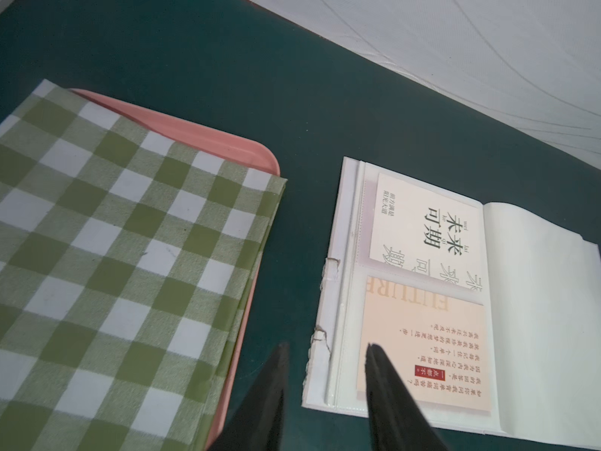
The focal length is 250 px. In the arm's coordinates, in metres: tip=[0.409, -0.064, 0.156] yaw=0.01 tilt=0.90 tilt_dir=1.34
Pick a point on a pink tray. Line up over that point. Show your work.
Pink tray: pixel (205, 136)
Spot straight below the gripper: (284, 346)
Offset right in the picture ≈ -0.091 m
Offset up in the picture ≈ 0.183 m
Picture right, in the arm's axes = (cos(yaw), sin(yaw)) = (cos(0.01), sin(0.01)) = (1.000, 0.010)
Picture up, in the arm's axes = (-sin(yaw), cos(yaw)) = (-0.010, 1.000)
Move = offset right · picture right + offset up · picture up = -0.091 · (1.000, 0.010) + 0.183 · (-0.010, 1.000) = (-0.093, 0.182) m
Target = tip + move = (0.409, -0.064) + (-0.093, 0.182) = (0.316, 0.118) m
Distance to move = √((-0.093)² + 0.182²) = 0.204 m
Already lined up (within 0.02 m)? 0.204 ≥ 0.02, so no
